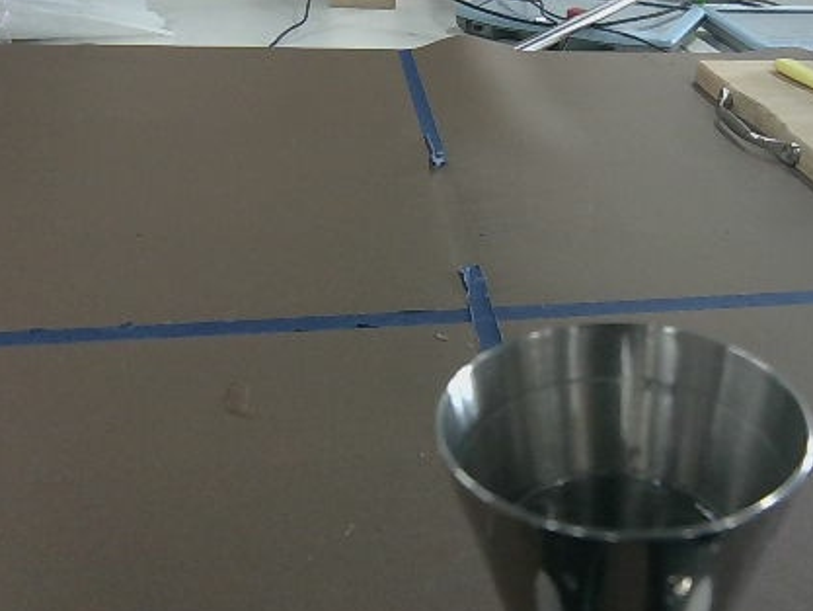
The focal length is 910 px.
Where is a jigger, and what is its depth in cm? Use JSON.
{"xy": [626, 459], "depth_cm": 21.6}
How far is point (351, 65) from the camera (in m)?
0.671
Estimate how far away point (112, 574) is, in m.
0.240
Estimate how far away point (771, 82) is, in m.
0.648
